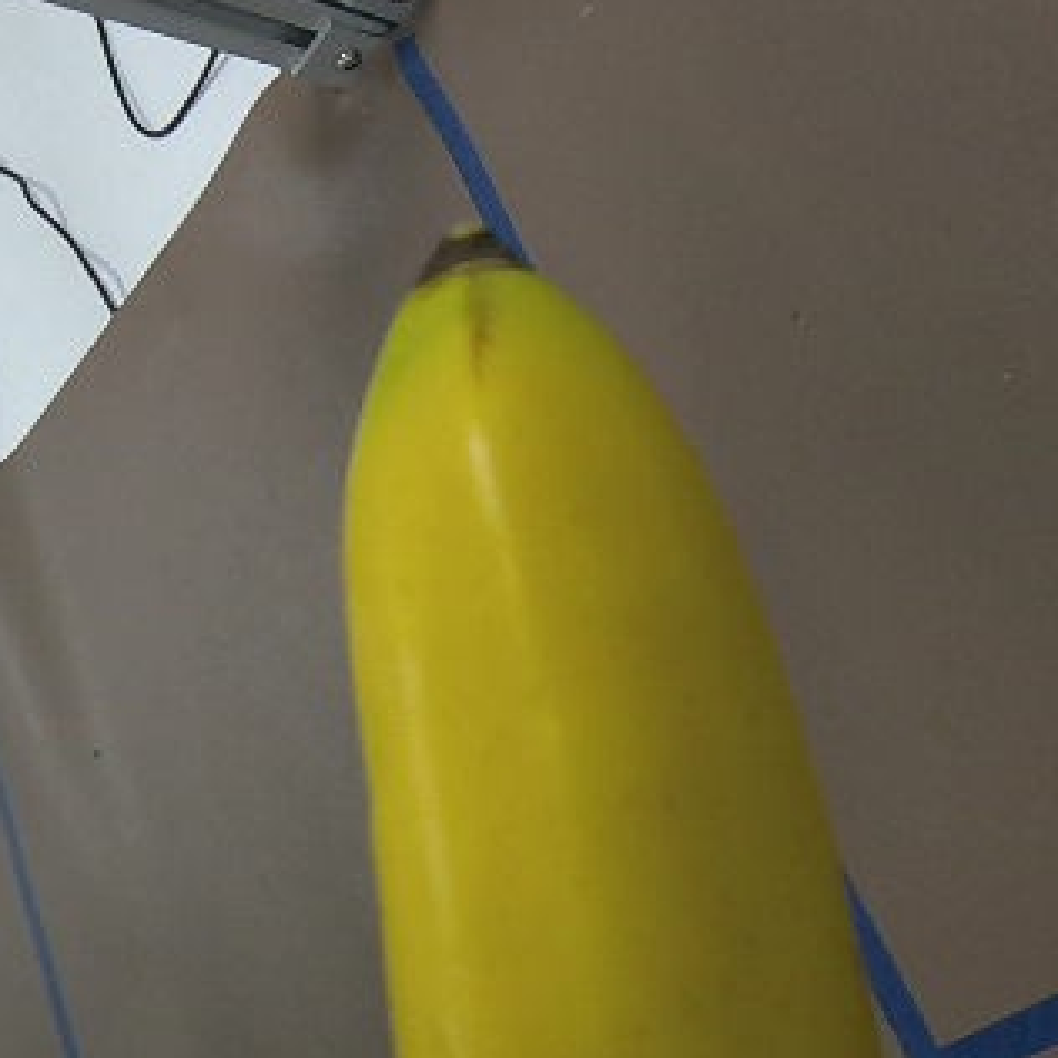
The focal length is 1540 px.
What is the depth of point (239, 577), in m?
0.60
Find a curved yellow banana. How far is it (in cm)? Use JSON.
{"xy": [637, 1049], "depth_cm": 12.0}
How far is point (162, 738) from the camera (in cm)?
63.2
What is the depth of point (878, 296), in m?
0.41
